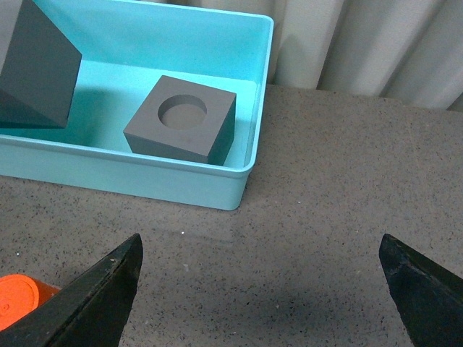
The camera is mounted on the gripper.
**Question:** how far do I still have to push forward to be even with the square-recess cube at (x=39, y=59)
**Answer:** around 0.224 meters

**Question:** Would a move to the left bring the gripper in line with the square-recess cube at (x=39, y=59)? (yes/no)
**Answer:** yes

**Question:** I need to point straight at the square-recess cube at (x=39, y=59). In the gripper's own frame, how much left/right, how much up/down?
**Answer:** left: 0.198 meters and up: 0.029 meters

